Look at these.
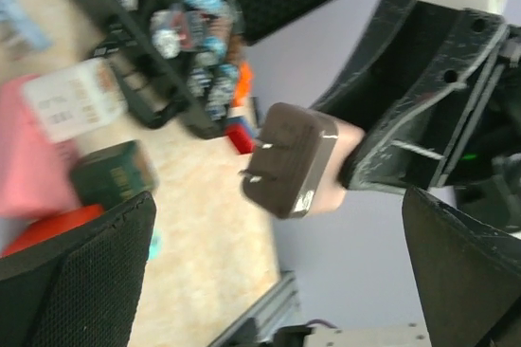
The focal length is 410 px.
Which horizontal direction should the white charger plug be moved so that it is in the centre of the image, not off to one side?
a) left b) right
b
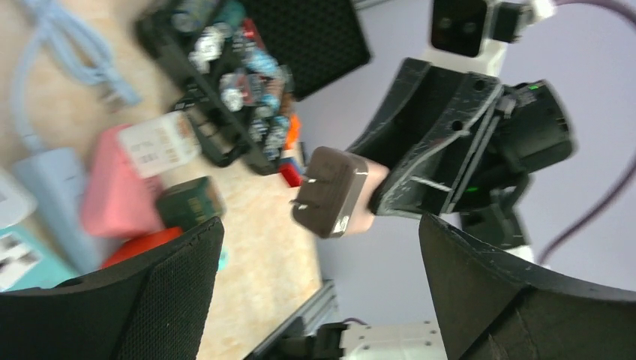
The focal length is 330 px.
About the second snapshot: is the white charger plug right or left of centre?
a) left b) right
a
